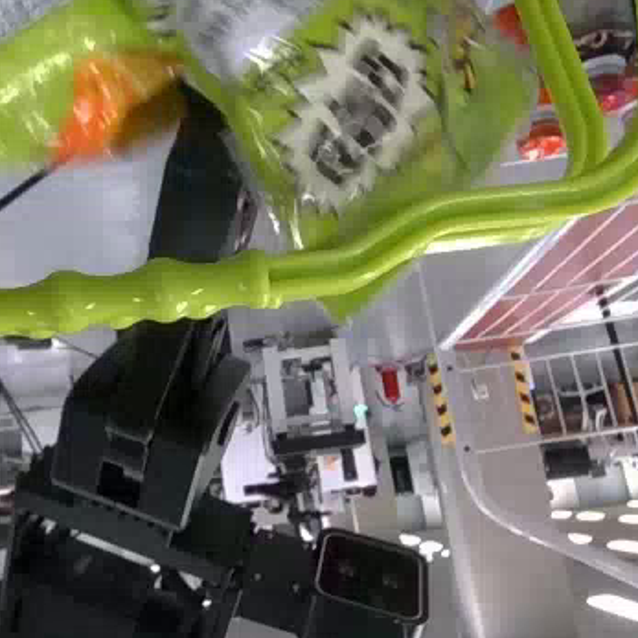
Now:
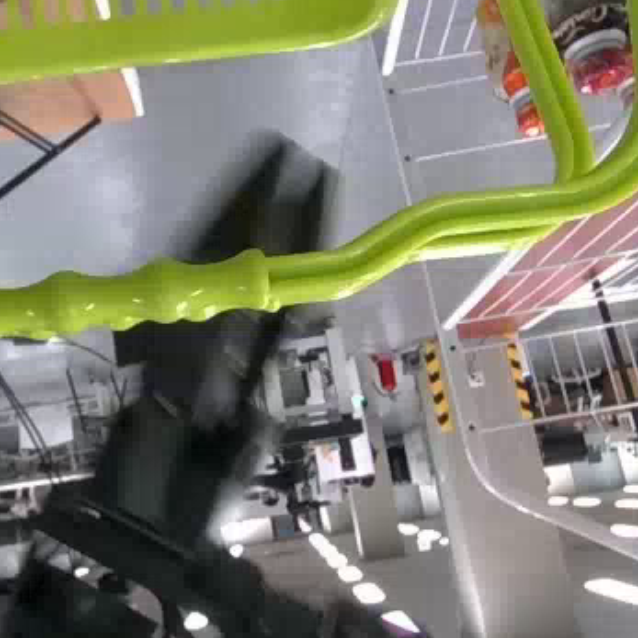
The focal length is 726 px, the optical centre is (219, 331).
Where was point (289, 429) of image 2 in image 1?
[291, 438]
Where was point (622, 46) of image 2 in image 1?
[622, 72]
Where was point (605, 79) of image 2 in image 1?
[605, 104]
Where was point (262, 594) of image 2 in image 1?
moved
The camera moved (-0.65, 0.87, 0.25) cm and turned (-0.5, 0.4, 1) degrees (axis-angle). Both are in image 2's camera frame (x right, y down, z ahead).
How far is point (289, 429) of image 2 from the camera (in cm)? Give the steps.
Same point in image 1: (291, 438)
Lens distortion: small
Without the rotation = (291, 438) rotated by (0.5, -0.4, -1) degrees = (288, 430)
Disparity in x = 288 - 289 = -1 px, too small to triangulate
Depth: about 463.5 cm
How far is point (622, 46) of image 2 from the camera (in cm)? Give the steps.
Same point in image 1: (622, 72)
Lens distortion: small
Without the rotation = (622, 72) rotated by (0.5, -0.4, -1) degrees = (612, 59)
Disparity in y = 59 - 46 = 13 px
Pixels from centre = 59 - 331 = -272 px
Depth = (focal length * move down - pixels from centre * move ahead) / disparity = (726 * 0.87 - (-272) * 0.25) / 13 = (631.62 - (-68)) / 13 = 699.62 / 13 = 53.8 cm
